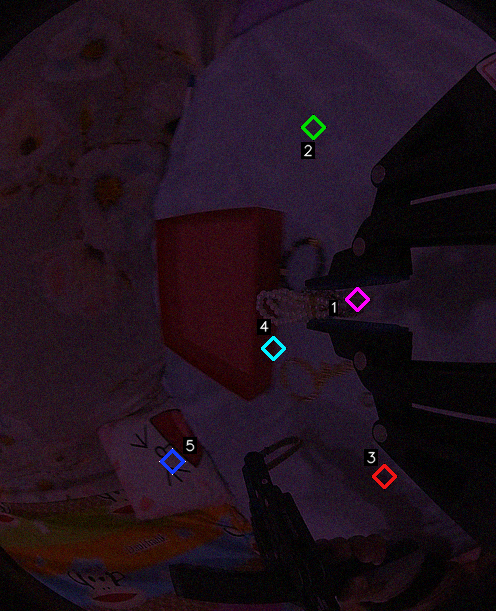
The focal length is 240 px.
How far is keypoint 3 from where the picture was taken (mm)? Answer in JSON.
{"value_mm": 198}
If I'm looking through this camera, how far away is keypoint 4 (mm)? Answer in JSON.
{"value_mm": 302}
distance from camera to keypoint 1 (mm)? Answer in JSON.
{"value_mm": 113}
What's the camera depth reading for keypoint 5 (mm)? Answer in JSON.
{"value_mm": 507}
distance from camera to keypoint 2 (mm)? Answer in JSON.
{"value_mm": 205}
